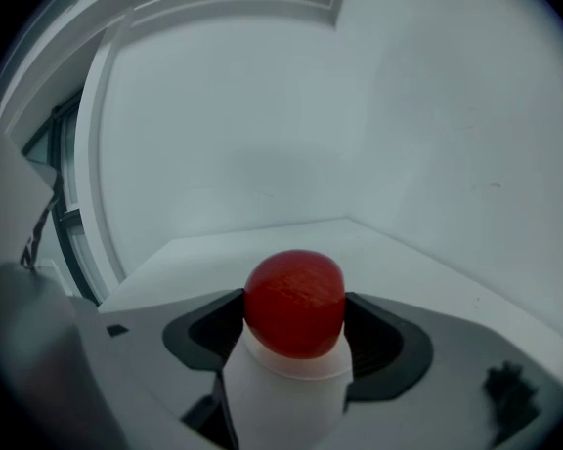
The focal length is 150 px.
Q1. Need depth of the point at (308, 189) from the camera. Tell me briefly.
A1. 20.0 inches.

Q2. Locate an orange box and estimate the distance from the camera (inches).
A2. This photo doesn't show any orange box.

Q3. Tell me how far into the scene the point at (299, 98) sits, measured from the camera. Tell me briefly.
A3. Approximately 15.3 inches.

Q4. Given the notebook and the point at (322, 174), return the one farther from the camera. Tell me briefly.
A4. I don't see the notebook anywhere in the frame.

